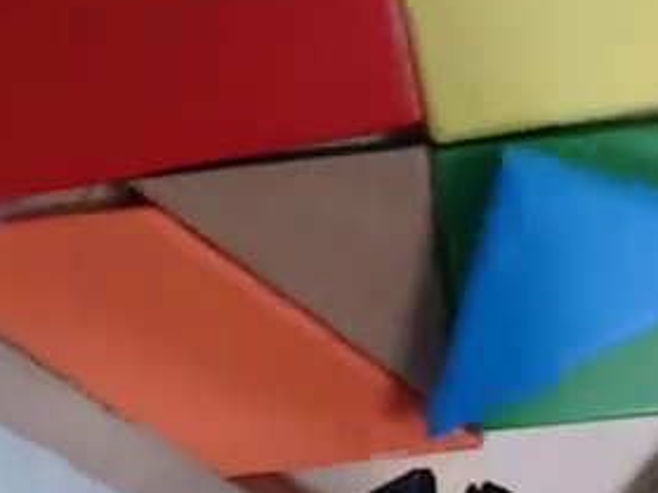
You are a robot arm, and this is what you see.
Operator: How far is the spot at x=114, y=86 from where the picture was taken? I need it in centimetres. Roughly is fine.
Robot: 13
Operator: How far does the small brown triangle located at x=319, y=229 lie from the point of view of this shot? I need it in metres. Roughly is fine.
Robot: 0.13
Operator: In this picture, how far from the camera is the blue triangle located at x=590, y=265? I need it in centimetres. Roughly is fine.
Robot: 12
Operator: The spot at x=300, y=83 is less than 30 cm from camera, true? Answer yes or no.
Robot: Yes
